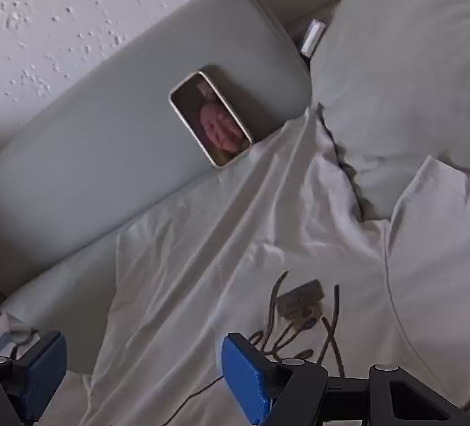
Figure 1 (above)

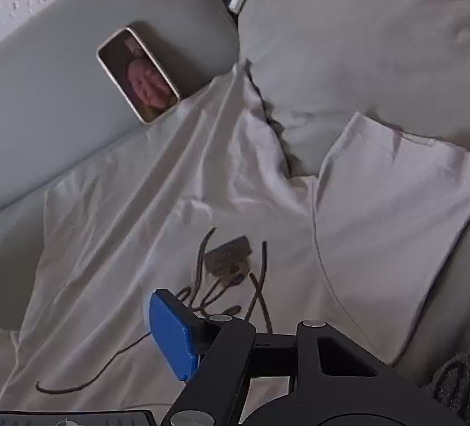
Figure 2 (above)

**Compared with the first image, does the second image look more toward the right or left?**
right

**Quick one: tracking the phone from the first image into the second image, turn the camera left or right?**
left

